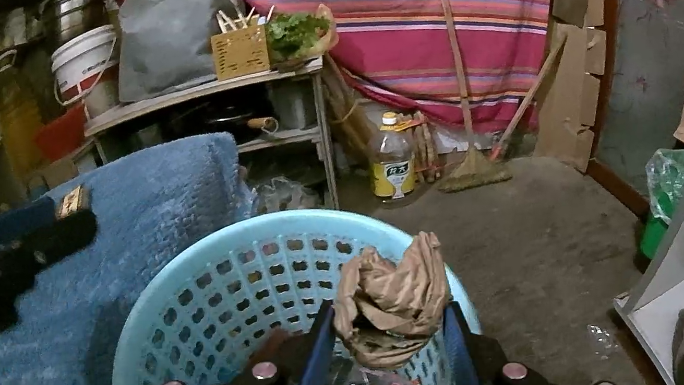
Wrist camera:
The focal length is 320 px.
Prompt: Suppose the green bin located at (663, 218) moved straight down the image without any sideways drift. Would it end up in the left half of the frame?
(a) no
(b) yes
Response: (a)

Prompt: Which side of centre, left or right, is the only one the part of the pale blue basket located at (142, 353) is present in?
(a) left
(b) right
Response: (a)

